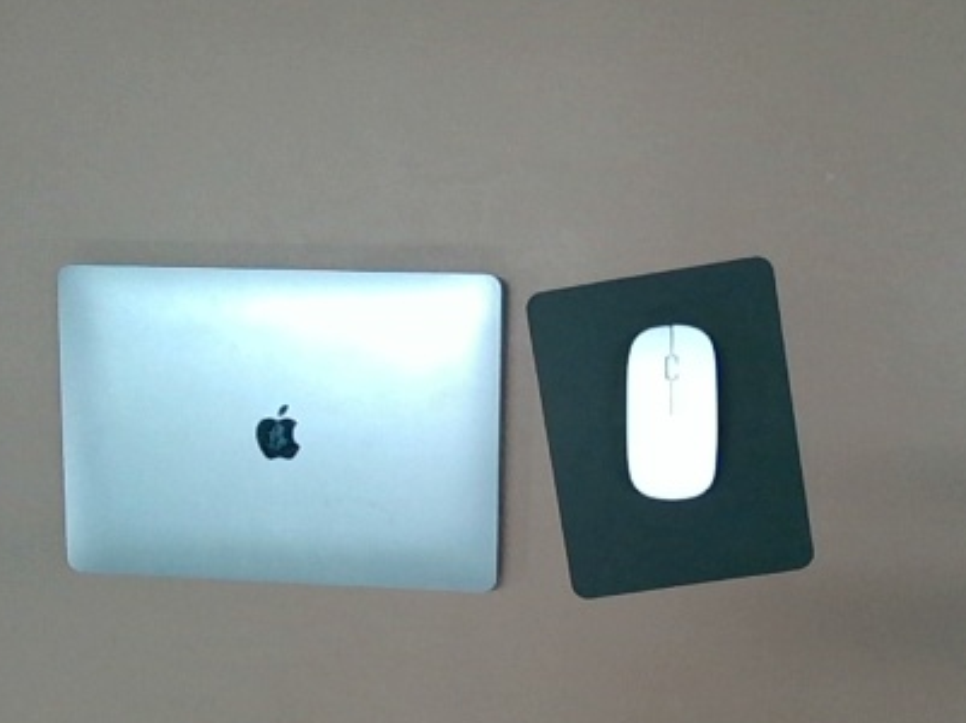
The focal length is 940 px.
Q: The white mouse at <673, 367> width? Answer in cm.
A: I'd estimate 5.7 centimetres.
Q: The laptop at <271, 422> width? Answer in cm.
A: I'd estimate 20.9 centimetres.
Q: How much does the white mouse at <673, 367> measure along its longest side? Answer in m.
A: Around 0.112 metres, longest side.
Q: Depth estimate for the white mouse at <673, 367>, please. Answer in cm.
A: Roughly 60.0 centimetres.
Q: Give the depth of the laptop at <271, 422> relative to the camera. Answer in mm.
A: The laptop at <271, 422> sits about 627 millimetres away.
